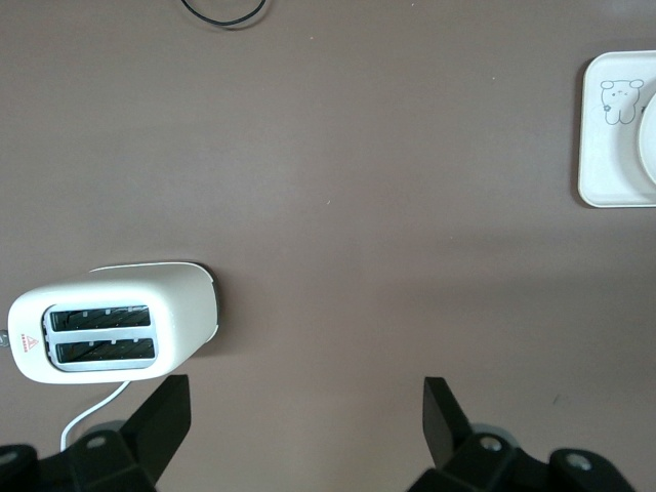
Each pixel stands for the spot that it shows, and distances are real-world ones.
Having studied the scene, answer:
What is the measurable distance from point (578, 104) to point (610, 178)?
121 millimetres

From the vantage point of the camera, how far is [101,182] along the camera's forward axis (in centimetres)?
62.4

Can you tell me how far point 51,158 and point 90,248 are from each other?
153 mm

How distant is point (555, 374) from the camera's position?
626 millimetres

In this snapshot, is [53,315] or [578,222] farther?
[578,222]

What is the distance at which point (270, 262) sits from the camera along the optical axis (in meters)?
0.627

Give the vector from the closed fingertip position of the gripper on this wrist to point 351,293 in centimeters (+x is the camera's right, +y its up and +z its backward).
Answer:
(4.2, -0.6, -46.2)

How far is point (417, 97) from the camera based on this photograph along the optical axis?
23.26 inches

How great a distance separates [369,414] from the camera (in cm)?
64.6

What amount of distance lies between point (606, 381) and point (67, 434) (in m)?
0.888

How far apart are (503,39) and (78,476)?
0.681 metres

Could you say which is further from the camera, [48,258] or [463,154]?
[48,258]

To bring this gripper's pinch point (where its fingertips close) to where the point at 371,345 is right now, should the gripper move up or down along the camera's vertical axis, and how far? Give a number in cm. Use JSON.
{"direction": "down", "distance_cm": 9.0}

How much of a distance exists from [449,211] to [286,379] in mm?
372

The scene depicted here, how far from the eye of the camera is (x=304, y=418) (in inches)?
25.65

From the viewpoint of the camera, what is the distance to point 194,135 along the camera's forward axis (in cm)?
61.0

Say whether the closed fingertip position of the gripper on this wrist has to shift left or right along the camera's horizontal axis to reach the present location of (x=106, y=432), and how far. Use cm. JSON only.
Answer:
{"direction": "left", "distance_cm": 5.3}

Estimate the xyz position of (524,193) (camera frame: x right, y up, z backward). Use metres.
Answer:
(0.293, 0.087, -0.599)

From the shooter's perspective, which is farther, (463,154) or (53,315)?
(463,154)

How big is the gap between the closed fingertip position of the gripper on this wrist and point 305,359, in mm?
491

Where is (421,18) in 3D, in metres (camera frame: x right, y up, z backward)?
(0.133, 0.340, -0.579)

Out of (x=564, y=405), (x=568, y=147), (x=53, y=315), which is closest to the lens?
(x=53, y=315)

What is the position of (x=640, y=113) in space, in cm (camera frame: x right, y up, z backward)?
(45.2, 20.1, -57.6)

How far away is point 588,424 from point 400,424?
0.301m

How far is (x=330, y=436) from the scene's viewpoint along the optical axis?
2.141 feet

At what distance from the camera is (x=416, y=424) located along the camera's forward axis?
0.644 m

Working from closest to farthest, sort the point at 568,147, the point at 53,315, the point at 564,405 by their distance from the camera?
the point at 53,315
the point at 568,147
the point at 564,405
